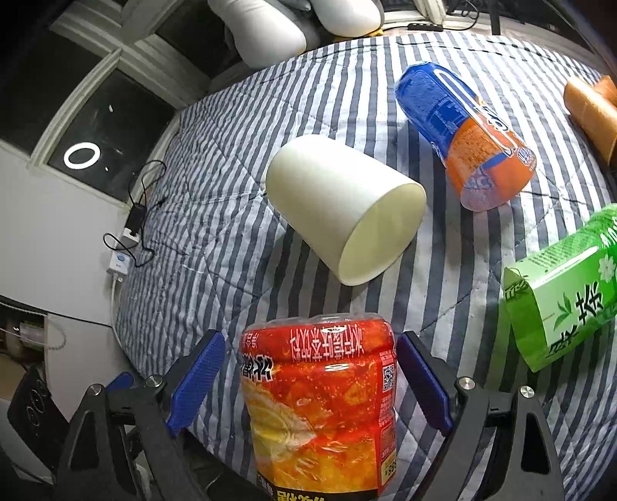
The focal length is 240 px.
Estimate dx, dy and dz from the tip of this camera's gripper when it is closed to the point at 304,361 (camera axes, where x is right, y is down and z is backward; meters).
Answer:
(-0.003, -0.001, 0.042)

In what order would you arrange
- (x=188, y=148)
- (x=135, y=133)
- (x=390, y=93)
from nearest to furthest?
(x=390, y=93) < (x=188, y=148) < (x=135, y=133)

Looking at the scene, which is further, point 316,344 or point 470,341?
point 470,341

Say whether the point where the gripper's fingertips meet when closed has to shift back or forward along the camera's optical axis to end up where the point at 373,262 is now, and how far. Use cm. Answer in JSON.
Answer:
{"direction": "forward", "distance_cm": 2.0}

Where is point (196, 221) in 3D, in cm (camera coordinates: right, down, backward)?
(-16.0, -6.5, -30.5)

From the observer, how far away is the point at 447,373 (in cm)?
7.4

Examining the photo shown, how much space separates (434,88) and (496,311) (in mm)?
161

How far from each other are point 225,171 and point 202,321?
206 millimetres

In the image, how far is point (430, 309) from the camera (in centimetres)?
14.4

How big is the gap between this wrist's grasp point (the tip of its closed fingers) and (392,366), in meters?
0.05

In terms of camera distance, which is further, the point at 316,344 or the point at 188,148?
the point at 188,148

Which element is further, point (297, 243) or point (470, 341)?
point (297, 243)

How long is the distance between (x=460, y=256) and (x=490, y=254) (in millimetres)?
24

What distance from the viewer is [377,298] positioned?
6.44 inches

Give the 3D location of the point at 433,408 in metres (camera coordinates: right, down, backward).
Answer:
(0.046, 0.052, -0.068)

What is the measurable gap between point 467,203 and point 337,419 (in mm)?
149

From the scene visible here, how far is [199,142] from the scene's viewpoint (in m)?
0.39

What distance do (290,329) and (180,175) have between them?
17.10 inches

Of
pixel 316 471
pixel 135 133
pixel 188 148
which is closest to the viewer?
pixel 316 471

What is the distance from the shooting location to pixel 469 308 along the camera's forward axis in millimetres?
130

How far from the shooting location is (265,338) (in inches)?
3.71

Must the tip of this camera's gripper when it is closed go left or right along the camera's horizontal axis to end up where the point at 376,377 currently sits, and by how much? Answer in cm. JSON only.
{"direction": "right", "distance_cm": 2.6}

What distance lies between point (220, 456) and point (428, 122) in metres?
0.37

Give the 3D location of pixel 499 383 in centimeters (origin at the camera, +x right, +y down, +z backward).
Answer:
(12.4, 7.6, -10.5)

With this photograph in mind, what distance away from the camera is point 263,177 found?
0.854 feet

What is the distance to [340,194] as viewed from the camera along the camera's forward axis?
0.381 feet

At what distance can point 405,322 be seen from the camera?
150 mm
